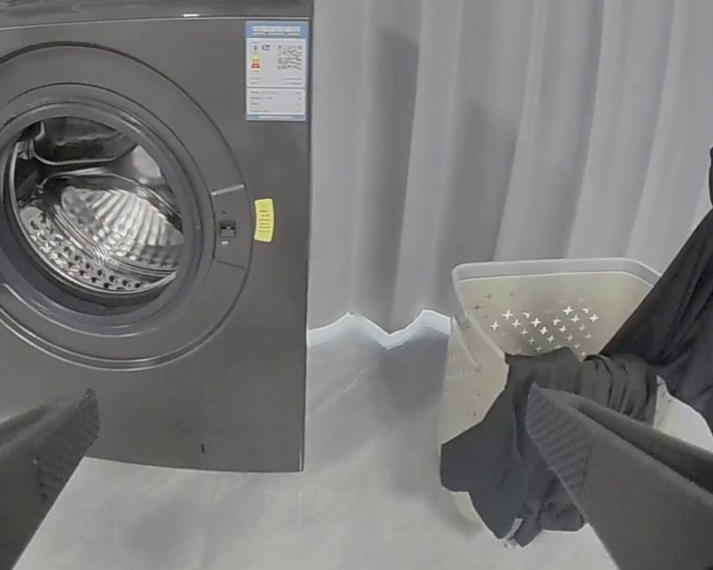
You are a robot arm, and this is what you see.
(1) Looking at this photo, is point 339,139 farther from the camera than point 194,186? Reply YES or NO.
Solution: YES
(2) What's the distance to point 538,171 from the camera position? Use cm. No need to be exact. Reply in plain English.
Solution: Around 101 cm.
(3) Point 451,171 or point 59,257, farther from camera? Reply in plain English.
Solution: Point 451,171 is the farther one.
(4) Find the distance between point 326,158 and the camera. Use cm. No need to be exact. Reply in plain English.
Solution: About 95 cm from the camera.
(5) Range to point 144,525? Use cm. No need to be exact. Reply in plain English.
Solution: Approximately 68 cm.
